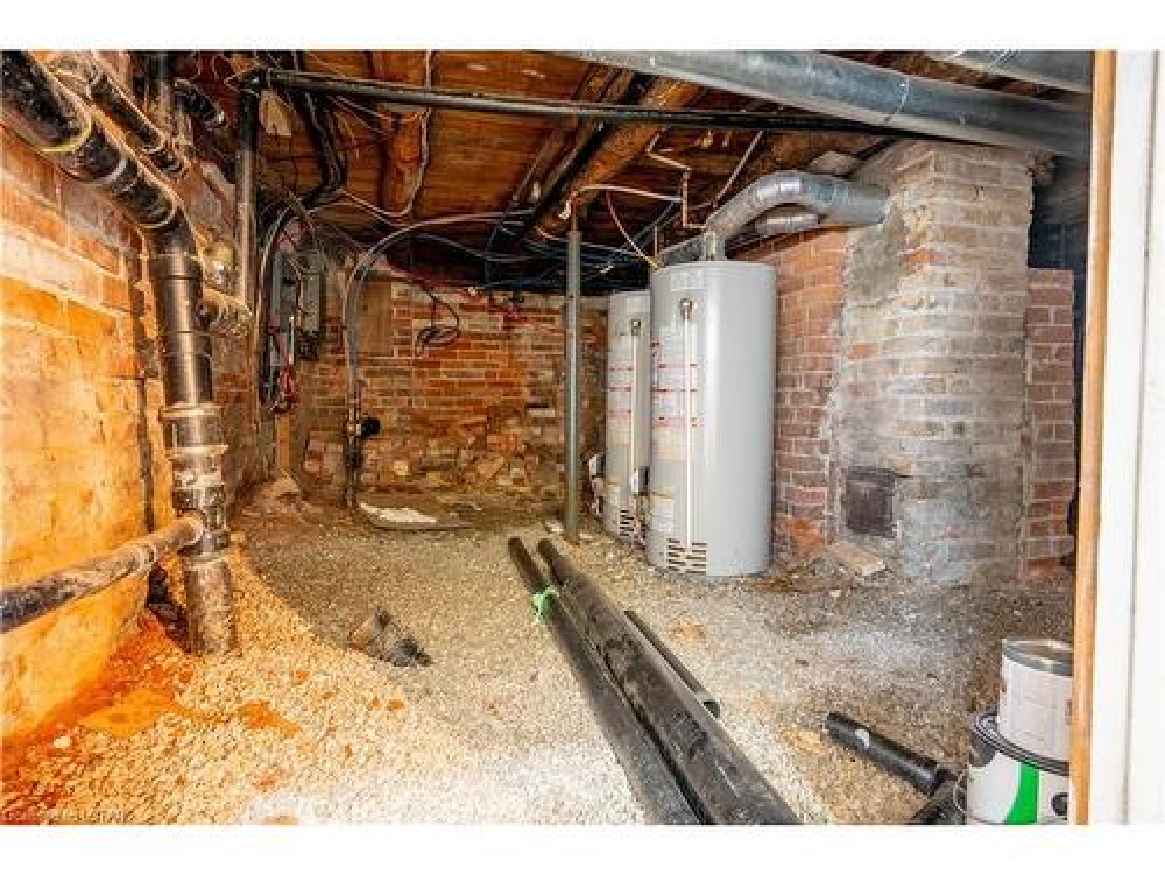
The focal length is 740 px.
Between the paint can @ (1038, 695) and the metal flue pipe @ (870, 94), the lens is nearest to the paint can.
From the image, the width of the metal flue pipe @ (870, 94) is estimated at 16 cm.
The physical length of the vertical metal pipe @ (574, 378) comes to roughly 156 cm.
